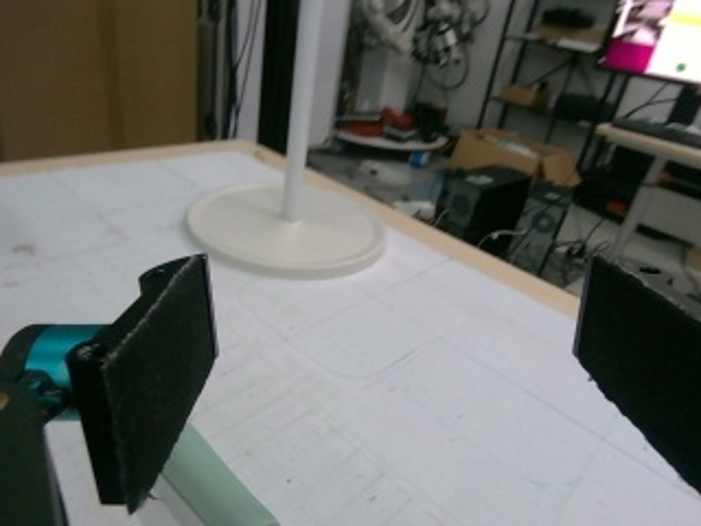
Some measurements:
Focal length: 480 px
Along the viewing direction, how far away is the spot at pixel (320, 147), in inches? 115.7 in.
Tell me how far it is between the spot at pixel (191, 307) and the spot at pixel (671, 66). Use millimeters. 1840 mm.
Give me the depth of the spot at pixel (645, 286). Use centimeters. 8.1 cm.
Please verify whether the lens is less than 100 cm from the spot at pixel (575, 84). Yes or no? No.
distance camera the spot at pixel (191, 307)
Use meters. 0.090 m.
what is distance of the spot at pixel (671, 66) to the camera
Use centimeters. 148.1 cm.
